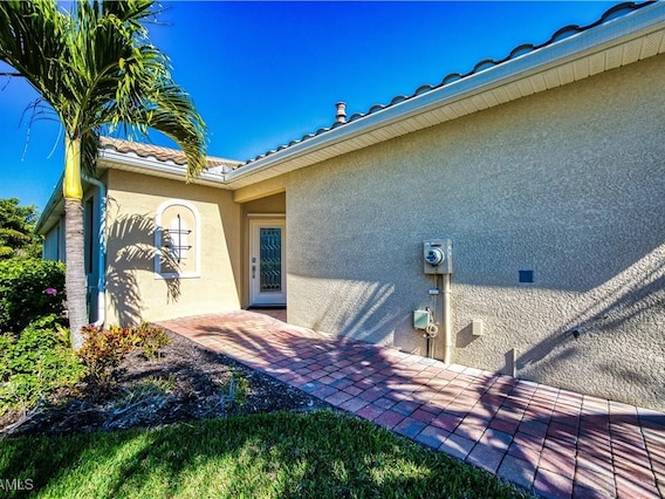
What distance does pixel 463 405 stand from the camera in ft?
12.1

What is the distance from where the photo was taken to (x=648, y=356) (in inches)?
140

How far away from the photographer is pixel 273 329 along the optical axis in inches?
287

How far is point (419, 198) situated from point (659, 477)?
4.18 m

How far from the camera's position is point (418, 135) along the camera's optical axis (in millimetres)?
5367

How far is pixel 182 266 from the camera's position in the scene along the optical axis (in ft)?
27.7

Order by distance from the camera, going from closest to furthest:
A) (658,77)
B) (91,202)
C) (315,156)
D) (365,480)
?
(365,480) < (658,77) < (315,156) < (91,202)

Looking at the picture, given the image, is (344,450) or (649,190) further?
(649,190)

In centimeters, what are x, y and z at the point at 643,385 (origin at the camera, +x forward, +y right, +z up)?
(358, 368, -162)

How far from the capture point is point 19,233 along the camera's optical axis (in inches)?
926

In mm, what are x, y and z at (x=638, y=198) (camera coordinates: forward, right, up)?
(3599, 3645, 608)

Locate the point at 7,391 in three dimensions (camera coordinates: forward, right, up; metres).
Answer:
(3.39, -3.79, -1.66)

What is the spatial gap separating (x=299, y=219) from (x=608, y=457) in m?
6.40

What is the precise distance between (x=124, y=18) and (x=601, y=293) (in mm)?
7177

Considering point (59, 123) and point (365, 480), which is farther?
point (59, 123)

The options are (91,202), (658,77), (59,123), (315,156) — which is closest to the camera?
(658,77)

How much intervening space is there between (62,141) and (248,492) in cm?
543

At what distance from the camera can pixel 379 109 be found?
5010 millimetres

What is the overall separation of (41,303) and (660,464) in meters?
10.7

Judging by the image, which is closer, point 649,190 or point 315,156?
point 649,190

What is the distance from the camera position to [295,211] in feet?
24.8

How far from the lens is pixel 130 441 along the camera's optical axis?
2.94 meters

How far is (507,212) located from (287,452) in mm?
4270
